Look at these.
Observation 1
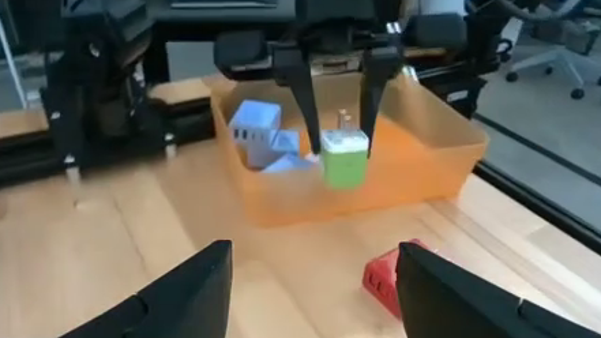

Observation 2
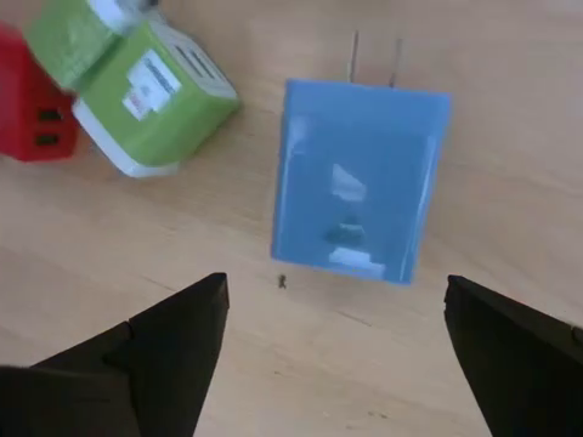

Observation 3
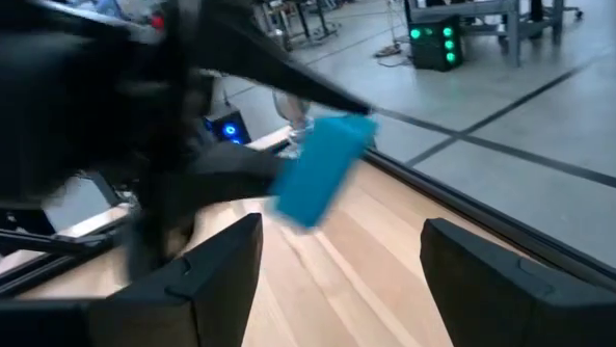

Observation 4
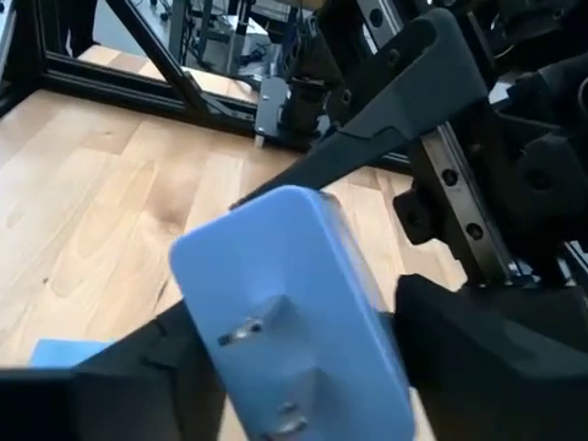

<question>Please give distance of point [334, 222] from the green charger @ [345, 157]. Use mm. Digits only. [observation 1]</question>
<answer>101</answer>
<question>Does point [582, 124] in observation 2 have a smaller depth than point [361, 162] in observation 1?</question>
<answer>yes</answer>
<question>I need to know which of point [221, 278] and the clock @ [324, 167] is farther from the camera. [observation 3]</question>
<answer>clock @ [324, 167]</answer>
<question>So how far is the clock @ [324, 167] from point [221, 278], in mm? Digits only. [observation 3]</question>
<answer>44</answer>
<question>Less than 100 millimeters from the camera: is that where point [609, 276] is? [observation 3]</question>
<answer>no</answer>
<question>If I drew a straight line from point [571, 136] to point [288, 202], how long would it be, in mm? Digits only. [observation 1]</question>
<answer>2529</answer>
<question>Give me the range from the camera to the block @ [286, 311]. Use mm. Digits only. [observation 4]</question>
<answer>64</answer>
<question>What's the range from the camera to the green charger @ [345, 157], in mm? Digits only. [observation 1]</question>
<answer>348</answer>
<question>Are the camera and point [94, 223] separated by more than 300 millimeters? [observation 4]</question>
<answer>yes</answer>
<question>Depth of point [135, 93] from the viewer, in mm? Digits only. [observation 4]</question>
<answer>527</answer>
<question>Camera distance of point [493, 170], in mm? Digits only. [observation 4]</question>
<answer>130</answer>
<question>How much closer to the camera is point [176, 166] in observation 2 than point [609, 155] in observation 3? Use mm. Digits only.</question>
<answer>1474</answer>
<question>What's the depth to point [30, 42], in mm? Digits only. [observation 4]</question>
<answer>470</answer>
